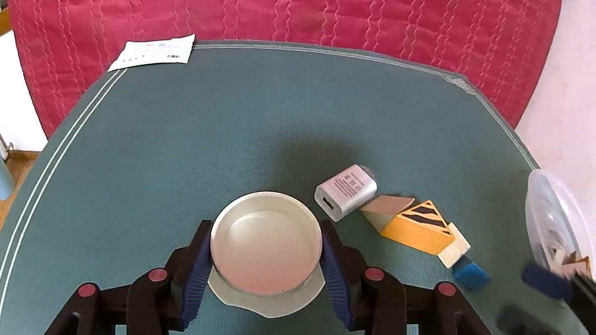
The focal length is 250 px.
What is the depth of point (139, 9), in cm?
40.1
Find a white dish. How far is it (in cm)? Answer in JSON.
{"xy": [265, 244], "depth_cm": 10.6}
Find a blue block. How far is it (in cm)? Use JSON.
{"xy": [466, 272], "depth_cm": 14.2}
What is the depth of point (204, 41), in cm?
43.7
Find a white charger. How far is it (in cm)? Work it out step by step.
Position in the image: (348, 190)
Edge pixels: (336, 175), (357, 208)
Span in the image = √((357 − 336)² + (208 − 175)²) = 39 px
Real span ≈ 3.1 cm
Depth = focal length × real span / span in the image = 250 × 3.1 / 39 = 19.9 cm
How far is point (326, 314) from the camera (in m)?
0.142
